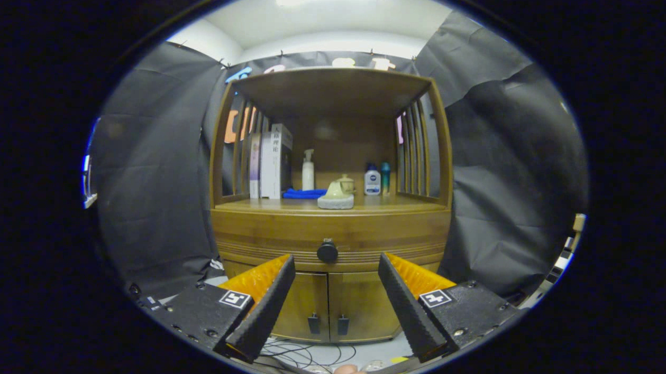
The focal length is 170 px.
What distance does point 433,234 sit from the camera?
0.306m

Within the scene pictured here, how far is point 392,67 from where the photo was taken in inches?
39.05

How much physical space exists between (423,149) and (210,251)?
1586 millimetres

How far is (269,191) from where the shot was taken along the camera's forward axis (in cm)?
51.3

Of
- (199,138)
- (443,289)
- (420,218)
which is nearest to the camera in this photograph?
(443,289)

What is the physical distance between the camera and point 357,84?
383 mm

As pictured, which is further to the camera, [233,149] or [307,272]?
[233,149]

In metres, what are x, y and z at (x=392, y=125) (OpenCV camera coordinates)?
(0.254, -0.305, 0.656)

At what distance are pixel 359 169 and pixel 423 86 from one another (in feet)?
1.426

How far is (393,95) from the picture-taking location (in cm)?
43.0

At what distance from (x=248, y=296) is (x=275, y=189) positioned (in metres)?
0.468

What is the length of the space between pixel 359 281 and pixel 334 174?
0.466m

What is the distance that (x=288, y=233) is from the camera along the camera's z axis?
1.018ft

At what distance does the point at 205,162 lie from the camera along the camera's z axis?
99.5cm

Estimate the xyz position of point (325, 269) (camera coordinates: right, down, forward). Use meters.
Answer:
(-0.016, 0.193, 0.309)

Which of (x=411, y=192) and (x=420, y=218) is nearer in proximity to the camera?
(x=420, y=218)

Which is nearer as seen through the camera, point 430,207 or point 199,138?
point 430,207

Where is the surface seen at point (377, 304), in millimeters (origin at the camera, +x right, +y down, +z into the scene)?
(106, 331, 310)

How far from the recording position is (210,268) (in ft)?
3.005

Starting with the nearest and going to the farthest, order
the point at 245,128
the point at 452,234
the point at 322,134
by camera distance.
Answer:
the point at 245,128 < the point at 322,134 < the point at 452,234

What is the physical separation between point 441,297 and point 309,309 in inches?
15.75

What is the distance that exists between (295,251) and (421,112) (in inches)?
21.11

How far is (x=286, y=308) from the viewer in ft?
1.022
